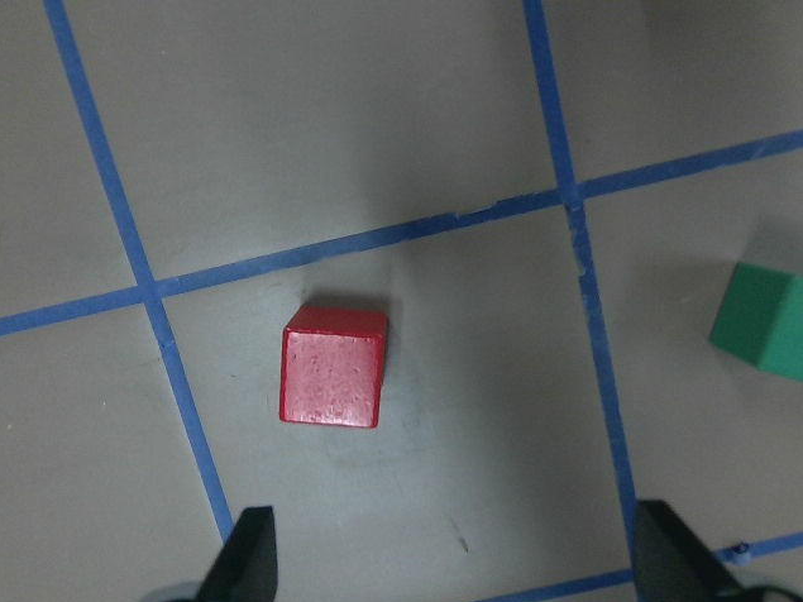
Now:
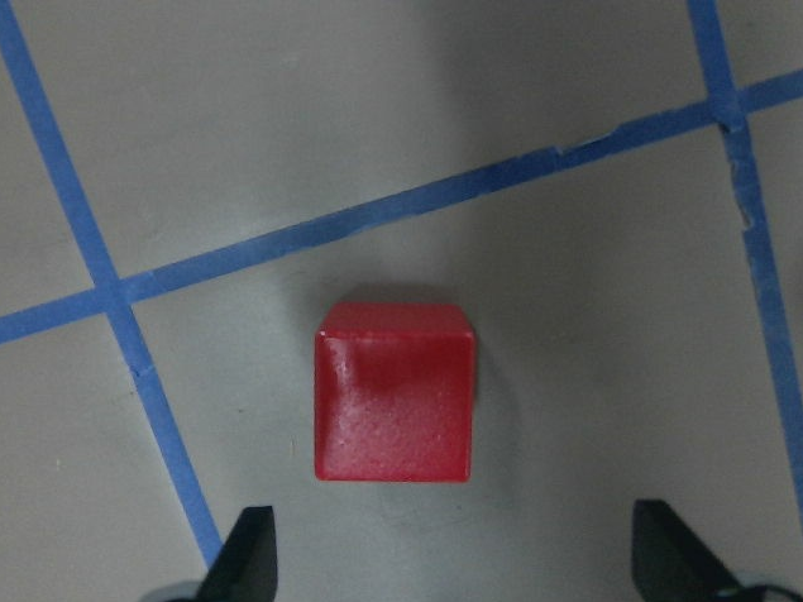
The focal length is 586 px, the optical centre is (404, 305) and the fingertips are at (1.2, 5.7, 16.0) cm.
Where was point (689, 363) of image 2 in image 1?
[541, 362]
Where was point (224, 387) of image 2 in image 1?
[222, 359]
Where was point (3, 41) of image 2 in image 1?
[84, 116]
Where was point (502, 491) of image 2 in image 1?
[411, 442]
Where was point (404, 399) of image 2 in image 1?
[338, 374]
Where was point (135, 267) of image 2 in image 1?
[166, 273]
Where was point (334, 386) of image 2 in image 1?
[294, 363]
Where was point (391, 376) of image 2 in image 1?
[330, 358]
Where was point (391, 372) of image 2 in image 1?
[330, 356]
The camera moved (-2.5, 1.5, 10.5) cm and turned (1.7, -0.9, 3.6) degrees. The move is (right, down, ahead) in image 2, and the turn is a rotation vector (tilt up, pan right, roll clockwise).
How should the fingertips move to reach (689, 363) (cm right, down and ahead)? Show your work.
Match in image 1: (541, 362)
Lens distortion: small
Without the rotation = (541, 362) rotated by (-1.7, 0.9, -3.6) degrees = (555, 371)
Parallax in x = 555 - 689 = -134 px
Pixels from centre = 555 - 404 = 151 px
Depth = (focal length * move right - pixels from centre * move ahead) / parallax = (586 * (-2.5) - 151 * 10.5) / (-134) = (-1465 - 1585.5) / (-134) = -3050.5 / (-134) = 22.8 cm
Right of the camera = (x - centre x) * depth / focal length = (689 - 404) * 22.8 / 586 = 11.1 cm
Down from the camera = (y - centre y) * depth / focal length = (363 - 305) * 22.8 / 586 = 2.3 cm
From the fingertips = (right, down, depth) - fingertips = (11.1, 2.3, 22.8) - (1.2, 5.7, 16.0) = (9.9, -3.4, 6.8) cm
Would the fingertips close on that exact spot? no
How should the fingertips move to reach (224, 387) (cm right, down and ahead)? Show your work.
Match in image 1: (222, 359)
Lens distortion: small, but the parallax is too slight for a reliable depth
Depth by eye ≈ 22.9 cm
Right of the camera = (x - centre x) * depth / focal length = (224 - 404) * 22.9 / 586 = -7.0 cm
Down from the camera = (y - centre y) * depth / focal length = (387 - 305) * 22.9 / 586 = 3.2 cm
From the fingertips = (right, down, depth) - fingertips = (-7.0, 3.2, 22.9) - (1.2, 5.7, 16.0) = (-8.2, -2.5, 6.9) cm
Would the fingertips close on that exact spot? no
